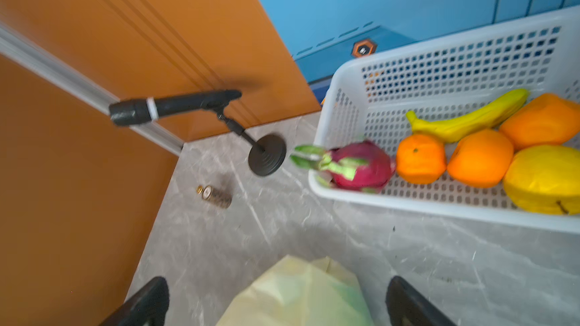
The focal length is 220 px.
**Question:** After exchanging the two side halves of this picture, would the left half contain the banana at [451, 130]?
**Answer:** Yes.

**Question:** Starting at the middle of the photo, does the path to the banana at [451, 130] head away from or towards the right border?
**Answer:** Towards.

